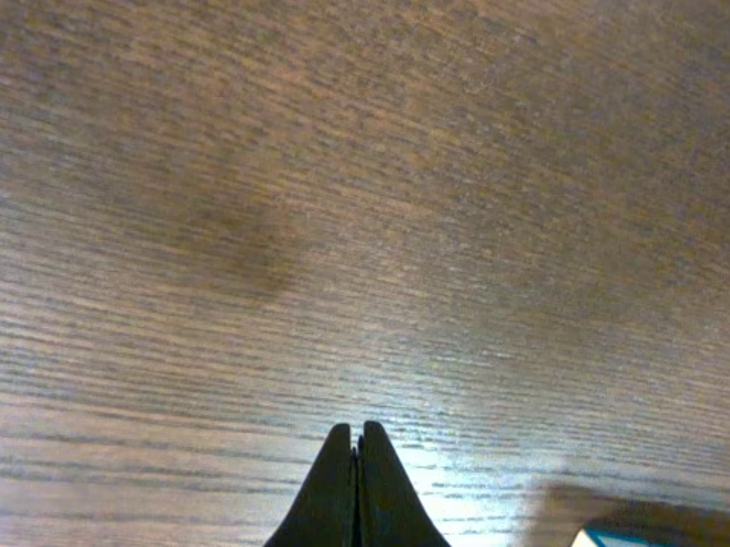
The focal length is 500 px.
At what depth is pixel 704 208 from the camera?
0.143 meters

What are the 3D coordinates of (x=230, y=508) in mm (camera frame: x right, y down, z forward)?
(-35, 62, 129)

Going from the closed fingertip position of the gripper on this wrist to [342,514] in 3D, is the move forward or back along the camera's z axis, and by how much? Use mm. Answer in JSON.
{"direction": "back", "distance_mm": 32}

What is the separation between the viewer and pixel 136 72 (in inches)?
3.98

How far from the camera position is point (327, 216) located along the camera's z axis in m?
0.117

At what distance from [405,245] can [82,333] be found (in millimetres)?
78

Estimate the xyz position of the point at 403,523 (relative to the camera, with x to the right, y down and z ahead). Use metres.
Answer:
(0.005, 0.031, 0.061)

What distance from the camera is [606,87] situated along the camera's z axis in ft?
0.417

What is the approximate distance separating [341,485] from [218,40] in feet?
0.297

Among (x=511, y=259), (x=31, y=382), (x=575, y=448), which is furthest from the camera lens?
(x=575, y=448)

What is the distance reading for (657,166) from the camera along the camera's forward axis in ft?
0.447

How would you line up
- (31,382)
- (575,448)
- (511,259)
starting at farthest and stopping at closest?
(575,448)
(511,259)
(31,382)

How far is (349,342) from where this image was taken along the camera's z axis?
0.126 meters

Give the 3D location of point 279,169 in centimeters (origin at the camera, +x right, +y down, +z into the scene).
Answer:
(-2.0, -2.4, 11.2)

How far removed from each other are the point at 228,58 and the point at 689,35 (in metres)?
0.118

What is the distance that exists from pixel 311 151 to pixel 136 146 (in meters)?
0.037

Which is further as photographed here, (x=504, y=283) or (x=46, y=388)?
(x=504, y=283)

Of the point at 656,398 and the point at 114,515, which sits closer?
the point at 114,515

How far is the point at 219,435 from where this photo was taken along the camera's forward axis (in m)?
0.123

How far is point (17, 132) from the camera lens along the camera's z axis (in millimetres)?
99

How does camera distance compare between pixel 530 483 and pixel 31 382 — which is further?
pixel 530 483

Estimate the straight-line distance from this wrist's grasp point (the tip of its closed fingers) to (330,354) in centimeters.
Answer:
3.4

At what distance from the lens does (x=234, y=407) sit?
123 millimetres

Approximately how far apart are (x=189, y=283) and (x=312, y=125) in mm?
46

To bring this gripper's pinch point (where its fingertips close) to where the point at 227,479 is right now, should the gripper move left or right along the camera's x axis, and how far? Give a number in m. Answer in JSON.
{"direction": "left", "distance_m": 0.034}

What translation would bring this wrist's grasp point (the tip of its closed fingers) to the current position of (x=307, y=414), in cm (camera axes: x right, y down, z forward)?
(-1.3, 0.2, 3.3)

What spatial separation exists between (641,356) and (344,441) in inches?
4.32
